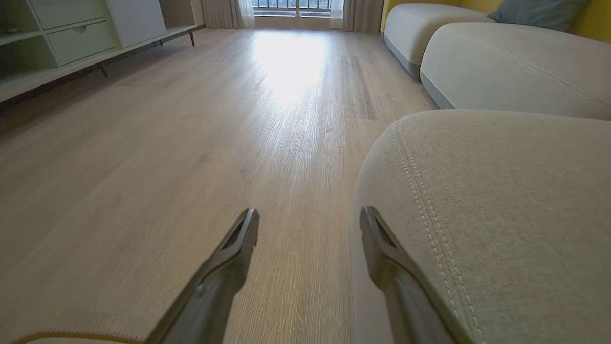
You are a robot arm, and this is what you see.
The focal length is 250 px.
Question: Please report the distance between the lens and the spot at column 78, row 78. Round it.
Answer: 160 centimetres

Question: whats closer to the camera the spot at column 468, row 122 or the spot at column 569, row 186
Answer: The spot at column 569, row 186

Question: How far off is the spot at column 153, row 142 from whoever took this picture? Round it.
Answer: 96 centimetres

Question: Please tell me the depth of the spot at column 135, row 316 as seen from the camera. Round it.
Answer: 46 centimetres

